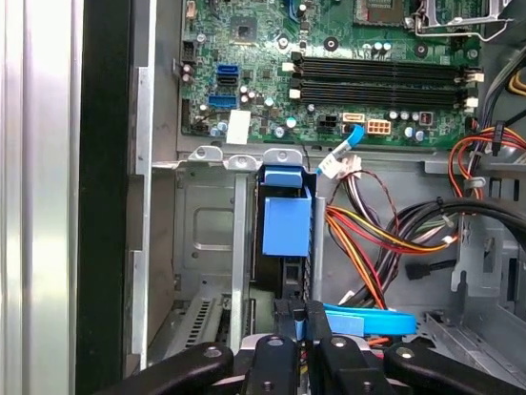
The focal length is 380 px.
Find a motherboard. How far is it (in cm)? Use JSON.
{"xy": [299, 37], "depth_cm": 30.6}
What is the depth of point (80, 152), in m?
0.149
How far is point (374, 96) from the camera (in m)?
0.304
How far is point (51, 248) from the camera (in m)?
0.321
